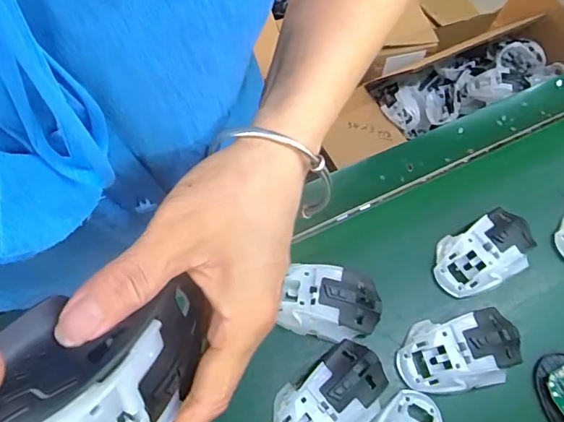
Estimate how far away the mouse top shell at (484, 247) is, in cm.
46.7
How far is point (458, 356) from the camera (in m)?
0.401
